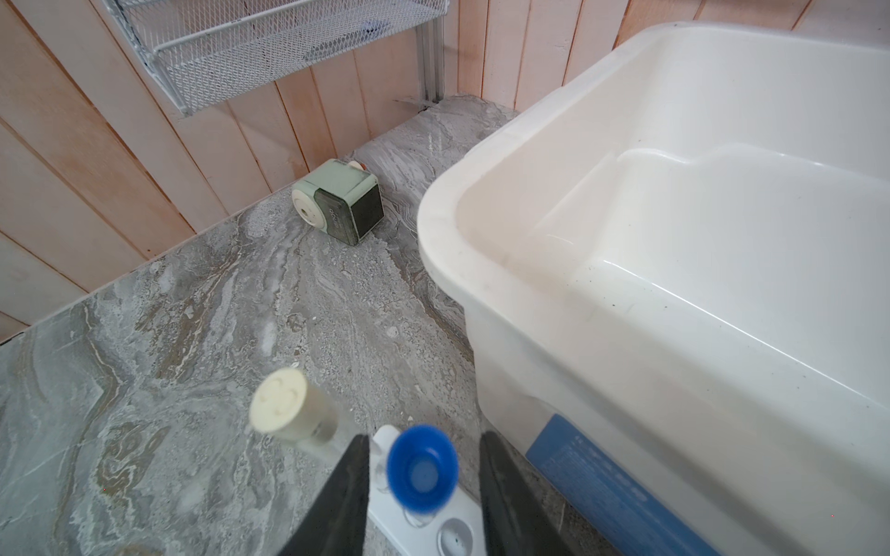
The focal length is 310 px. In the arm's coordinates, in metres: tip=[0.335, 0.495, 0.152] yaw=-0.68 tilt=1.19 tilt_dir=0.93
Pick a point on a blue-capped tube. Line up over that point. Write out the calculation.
Blue-capped tube: pixel (423, 469)
Where the gripper would land: (420, 449)
Error right in the image: about 0.003 m
Error up in the image: about -0.008 m
Image right, in the arm's axes = (cos(yaw), sin(yaw)) = (cos(-0.68), sin(-0.68)) = (0.778, -0.629)
Image up, in the arm's axes = (-sin(yaw), cos(yaw)) = (0.629, 0.778)
Move = error right * image right + error up * image up = 0.003 * (0.778, -0.629) + (-0.008) * (0.629, 0.778) = (-0.003, -0.008) m
Goal = tip + move = (0.335, 0.495) + (-0.003, -0.008) = (0.332, 0.487) m
Length of the move = sqrt((-0.003)^2 + (-0.008)^2) = 0.009 m
Lined up before moving (within 0.02 m)? 0.009 < 0.02, so yes
